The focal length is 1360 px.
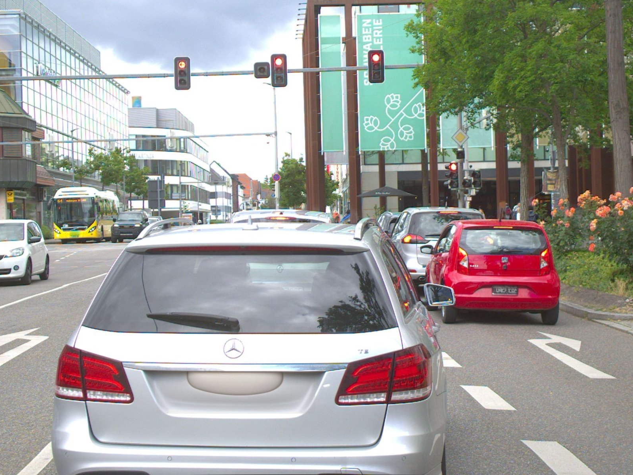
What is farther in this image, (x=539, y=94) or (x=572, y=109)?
(x=572, y=109)

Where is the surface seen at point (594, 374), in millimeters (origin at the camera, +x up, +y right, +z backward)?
(-1336, 2720, -13325)

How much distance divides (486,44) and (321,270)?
26.5 metres

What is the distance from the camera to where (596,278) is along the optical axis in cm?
2530

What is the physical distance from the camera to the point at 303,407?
220 inches

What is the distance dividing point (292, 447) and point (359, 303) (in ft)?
2.16

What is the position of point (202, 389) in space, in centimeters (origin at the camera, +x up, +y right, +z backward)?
(-64, -48, -570)

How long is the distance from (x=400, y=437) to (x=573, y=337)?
38.5 ft

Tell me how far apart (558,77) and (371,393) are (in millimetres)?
24278

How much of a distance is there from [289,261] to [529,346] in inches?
409

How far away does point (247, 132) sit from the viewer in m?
73.4

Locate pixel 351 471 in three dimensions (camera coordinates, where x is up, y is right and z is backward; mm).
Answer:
(-956, 146, -5589)

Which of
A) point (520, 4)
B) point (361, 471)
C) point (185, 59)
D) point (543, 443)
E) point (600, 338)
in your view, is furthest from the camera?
point (185, 59)

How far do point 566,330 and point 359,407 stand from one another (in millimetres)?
13038

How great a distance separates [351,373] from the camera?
18.6 feet

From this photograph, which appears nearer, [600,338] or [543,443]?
[543,443]

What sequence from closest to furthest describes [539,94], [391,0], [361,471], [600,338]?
[361,471]
[600,338]
[539,94]
[391,0]

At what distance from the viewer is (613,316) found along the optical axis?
64.1 ft

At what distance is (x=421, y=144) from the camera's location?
73087mm

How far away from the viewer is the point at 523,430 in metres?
9.66

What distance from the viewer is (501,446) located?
894 cm

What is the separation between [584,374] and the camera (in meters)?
13.4

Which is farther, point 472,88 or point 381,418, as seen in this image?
point 472,88
